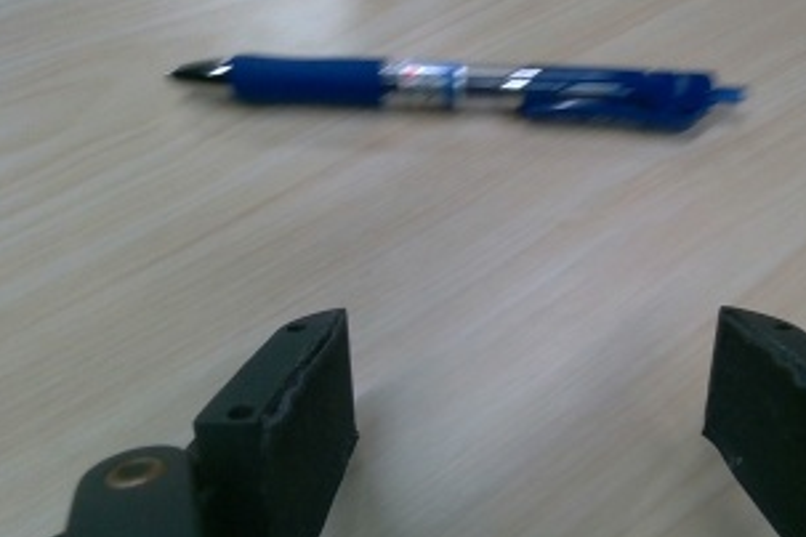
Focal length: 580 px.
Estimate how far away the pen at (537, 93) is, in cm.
15.2
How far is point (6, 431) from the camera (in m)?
0.112
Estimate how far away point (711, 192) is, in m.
0.149
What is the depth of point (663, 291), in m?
0.135
